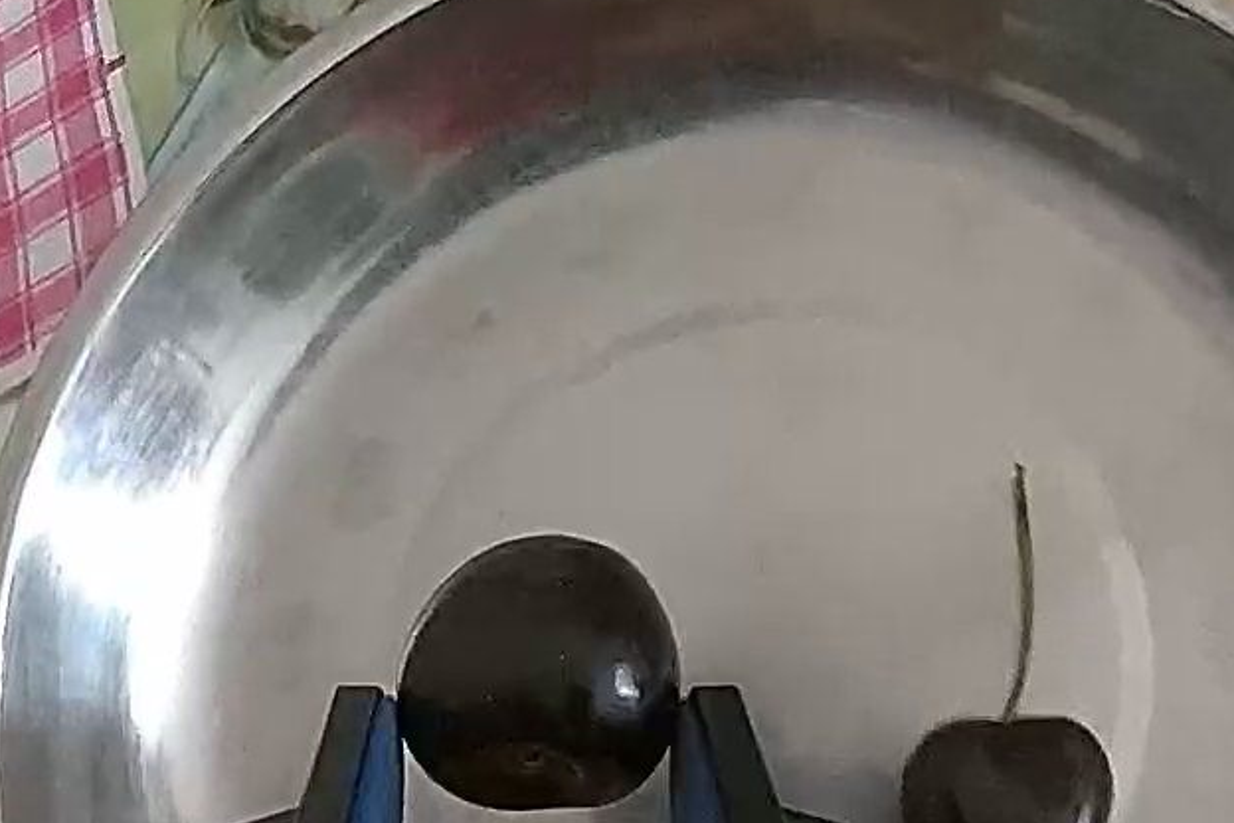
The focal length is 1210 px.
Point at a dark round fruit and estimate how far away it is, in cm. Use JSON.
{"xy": [544, 673], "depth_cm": 11.3}
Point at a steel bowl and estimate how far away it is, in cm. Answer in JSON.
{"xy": [708, 236], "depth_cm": 19.2}
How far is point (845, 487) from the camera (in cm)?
17.4
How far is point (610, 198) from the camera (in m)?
0.198
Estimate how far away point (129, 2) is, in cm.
25.7
